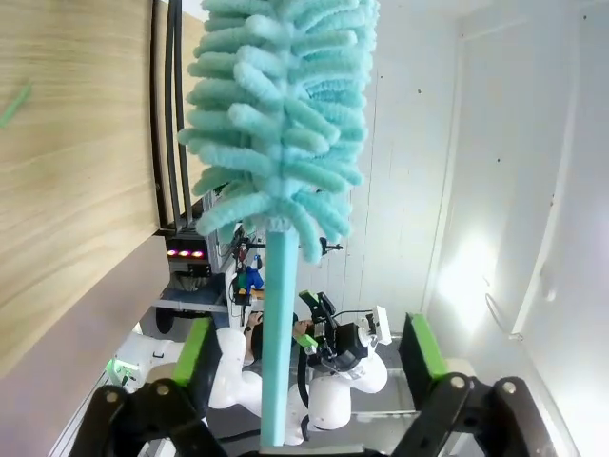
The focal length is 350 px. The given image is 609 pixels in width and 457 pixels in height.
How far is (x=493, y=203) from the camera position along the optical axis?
238.1cm

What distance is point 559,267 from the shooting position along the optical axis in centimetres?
158.1

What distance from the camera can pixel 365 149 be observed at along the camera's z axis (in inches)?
129.67

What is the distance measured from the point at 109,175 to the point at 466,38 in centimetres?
327.6

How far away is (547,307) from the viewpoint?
5.498ft

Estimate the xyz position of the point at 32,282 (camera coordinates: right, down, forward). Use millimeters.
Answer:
(-129, 23, 127)

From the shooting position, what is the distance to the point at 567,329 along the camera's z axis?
1460mm

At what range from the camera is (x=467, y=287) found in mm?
2845

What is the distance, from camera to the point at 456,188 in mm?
3123

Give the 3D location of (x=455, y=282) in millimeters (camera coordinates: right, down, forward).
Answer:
(1470, 474, 3148)

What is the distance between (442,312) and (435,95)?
7.306 feet

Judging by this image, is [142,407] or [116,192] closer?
[142,407]

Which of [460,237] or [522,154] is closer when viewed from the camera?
[522,154]

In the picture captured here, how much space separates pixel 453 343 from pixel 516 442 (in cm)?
349.0

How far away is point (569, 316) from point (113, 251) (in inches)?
81.00

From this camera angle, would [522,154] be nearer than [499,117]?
Yes

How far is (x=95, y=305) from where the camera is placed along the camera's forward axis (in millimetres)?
630
